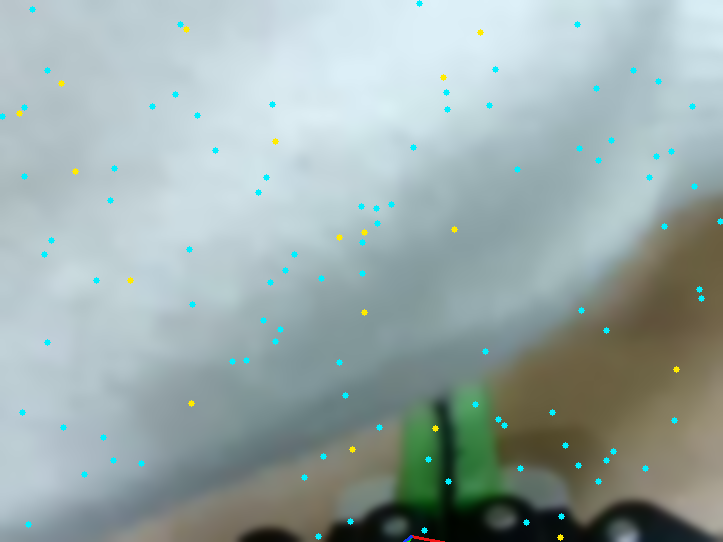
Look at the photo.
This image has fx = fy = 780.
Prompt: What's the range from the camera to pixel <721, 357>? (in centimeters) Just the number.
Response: 17.2

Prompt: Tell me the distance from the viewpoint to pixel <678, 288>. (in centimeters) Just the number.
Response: 18.9

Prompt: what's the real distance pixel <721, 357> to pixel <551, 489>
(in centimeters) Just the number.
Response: 8.0

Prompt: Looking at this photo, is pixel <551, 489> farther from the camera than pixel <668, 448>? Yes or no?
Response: no

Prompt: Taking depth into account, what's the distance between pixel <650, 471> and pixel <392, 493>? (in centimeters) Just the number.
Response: 6.6

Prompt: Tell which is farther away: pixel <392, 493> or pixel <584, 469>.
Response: pixel <584, 469>

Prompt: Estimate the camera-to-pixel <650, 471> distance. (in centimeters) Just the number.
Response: 15.6

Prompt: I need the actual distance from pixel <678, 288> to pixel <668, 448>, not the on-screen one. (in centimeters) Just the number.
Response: 4.7

